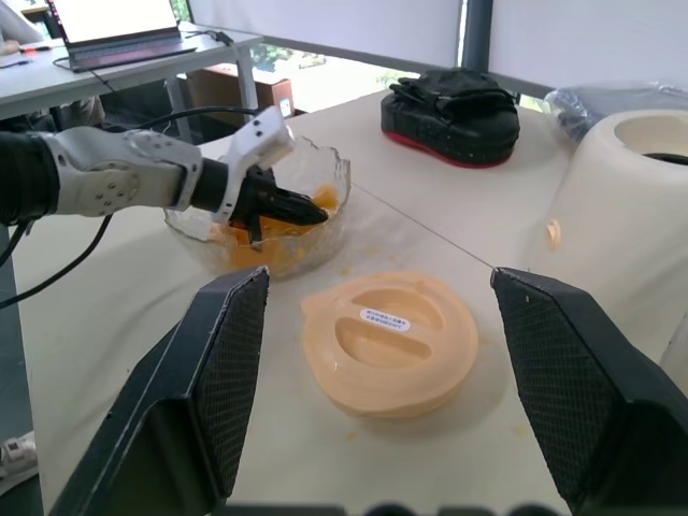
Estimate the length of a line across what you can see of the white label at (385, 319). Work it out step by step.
True size ~ 3.9 cm
Endpoints: (360, 312), (409, 327)
Size in pixels = sqrt((409 - 360)**2 + (327 - 312)**2) = 51 px
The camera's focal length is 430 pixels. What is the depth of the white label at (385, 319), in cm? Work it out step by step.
Depth = focal length * true size / size in pixels = 430 * 3.9 / 51 = 32.9 cm
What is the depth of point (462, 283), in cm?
38.8
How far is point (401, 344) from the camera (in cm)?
30.7
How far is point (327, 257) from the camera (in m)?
0.429
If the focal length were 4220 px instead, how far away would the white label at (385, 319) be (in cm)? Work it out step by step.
Depth = focal length * true size / size in pixels = 4220 * 3.9 / 51 = 322.7 cm
